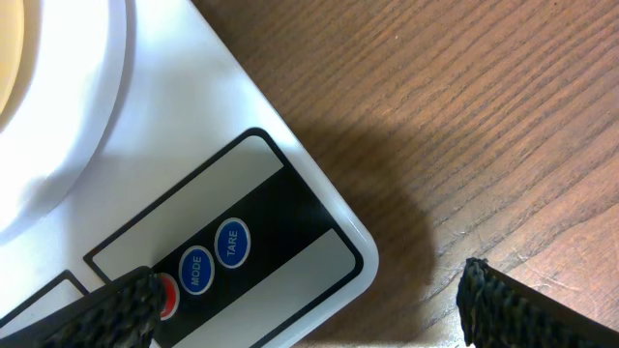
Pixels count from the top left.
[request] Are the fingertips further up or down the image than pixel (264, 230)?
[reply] In the image, the fingertips appear further down.
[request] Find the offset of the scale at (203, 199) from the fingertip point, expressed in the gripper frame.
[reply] Go 31 millimetres left, 24 millimetres up and 10 millimetres forward.
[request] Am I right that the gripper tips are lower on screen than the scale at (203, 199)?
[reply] Yes.
